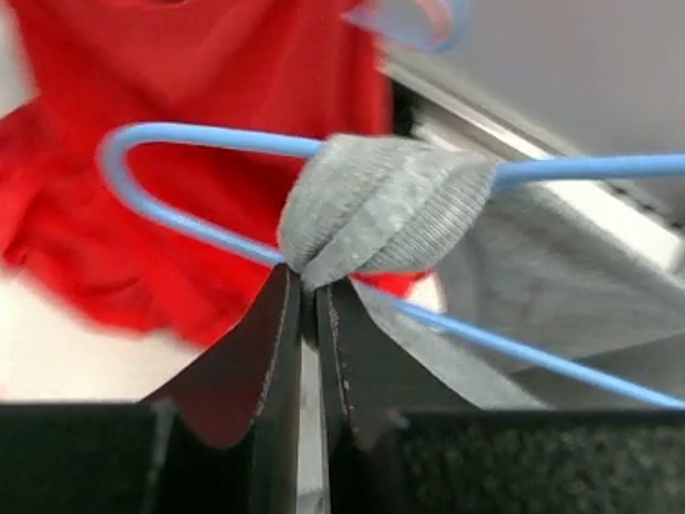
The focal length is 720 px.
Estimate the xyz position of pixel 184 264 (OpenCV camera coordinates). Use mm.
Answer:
(-119, 5, 535)

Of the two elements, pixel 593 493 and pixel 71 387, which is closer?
pixel 593 493

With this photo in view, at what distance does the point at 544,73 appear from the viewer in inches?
26.65

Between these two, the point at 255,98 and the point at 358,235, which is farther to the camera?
the point at 255,98

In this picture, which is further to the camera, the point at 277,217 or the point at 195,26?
the point at 277,217

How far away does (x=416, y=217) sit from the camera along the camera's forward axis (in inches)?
5.17

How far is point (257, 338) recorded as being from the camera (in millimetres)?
101

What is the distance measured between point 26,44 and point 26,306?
7.76 inches

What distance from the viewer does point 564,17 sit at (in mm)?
616

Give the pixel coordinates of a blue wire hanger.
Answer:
(678, 164)

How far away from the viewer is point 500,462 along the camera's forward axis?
34mm

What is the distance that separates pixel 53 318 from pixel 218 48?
0.285m

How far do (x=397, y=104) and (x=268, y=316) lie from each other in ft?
1.866

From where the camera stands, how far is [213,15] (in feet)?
1.118

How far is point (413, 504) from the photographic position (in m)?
0.032

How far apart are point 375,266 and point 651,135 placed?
613mm

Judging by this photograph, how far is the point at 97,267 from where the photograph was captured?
0.538 metres

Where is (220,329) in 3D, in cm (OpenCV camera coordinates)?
(-9.2, 5.4, 54.3)
